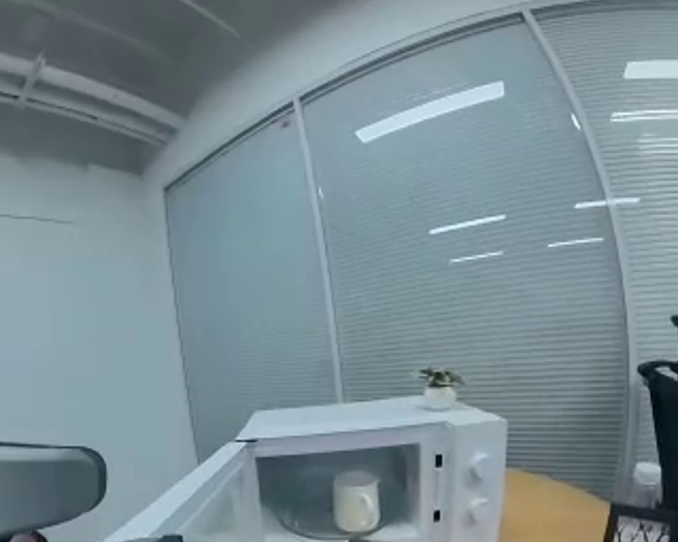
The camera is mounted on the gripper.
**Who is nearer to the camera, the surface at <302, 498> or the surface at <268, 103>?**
the surface at <302, 498>

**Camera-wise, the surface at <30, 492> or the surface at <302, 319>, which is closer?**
the surface at <30, 492>

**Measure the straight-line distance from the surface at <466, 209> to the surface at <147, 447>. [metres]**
1.98m

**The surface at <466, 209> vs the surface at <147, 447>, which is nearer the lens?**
the surface at <466, 209>

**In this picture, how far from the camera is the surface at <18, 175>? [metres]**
1.37m

